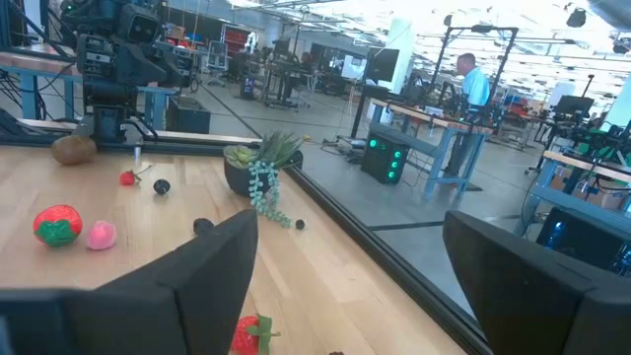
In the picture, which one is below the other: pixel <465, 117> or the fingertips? The fingertips
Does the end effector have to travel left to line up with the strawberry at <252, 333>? Yes
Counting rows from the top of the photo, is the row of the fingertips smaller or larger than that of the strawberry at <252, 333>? Smaller
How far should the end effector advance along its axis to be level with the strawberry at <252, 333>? ~10.6 cm
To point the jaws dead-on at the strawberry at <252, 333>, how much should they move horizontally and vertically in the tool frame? Left by 6.2 cm, down by 16.0 cm
